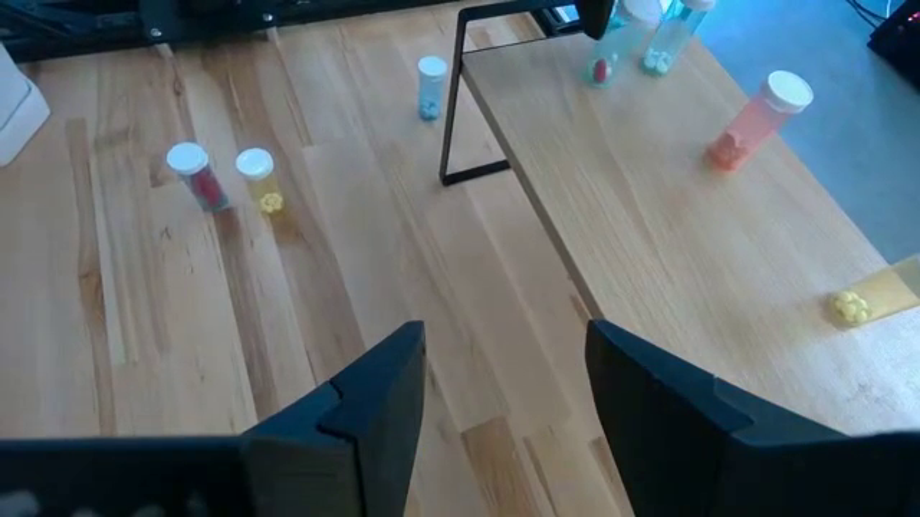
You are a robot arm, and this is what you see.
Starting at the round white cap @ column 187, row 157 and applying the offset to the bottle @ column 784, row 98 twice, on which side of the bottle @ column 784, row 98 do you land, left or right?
right
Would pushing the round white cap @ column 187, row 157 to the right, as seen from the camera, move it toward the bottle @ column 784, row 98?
yes
